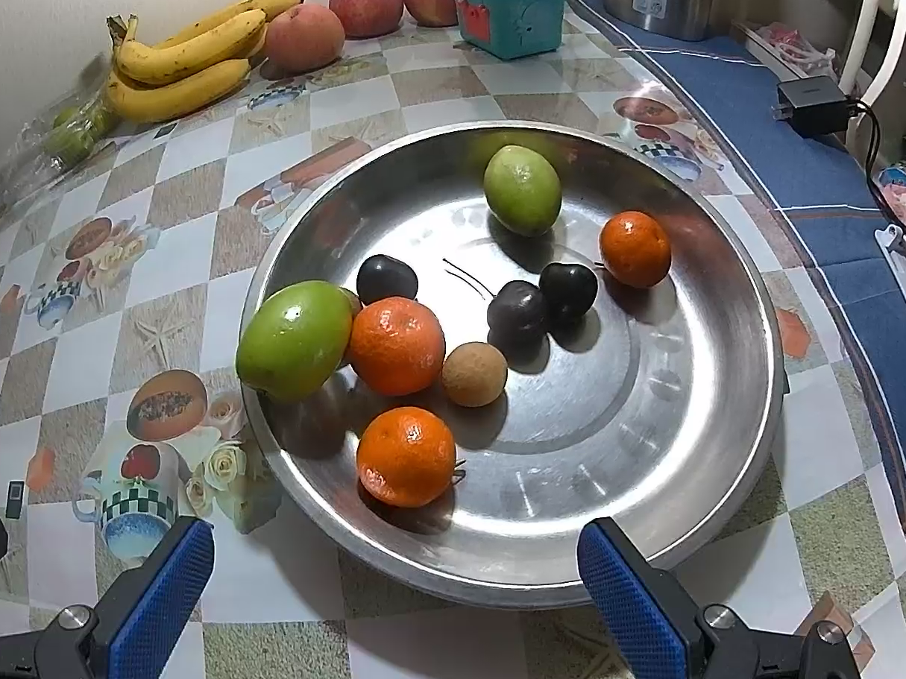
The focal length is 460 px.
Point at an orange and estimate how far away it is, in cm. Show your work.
Location: (409, 447)
Endpoints: (406, 406), (406, 507)
Size in pixels = 507 - 406 = 101 px
Physical size ≈ 3.6 cm
Distance from the camera = focal length · physical size / size in pixels = 460 · 3.6 / 101 = 16.4 cm
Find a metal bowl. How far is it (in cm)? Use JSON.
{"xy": [640, 417], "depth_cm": 17.6}
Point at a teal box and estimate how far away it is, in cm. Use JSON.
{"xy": [512, 16], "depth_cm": 26.0}
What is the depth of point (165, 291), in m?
0.26
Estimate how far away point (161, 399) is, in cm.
22.3
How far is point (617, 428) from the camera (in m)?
0.18
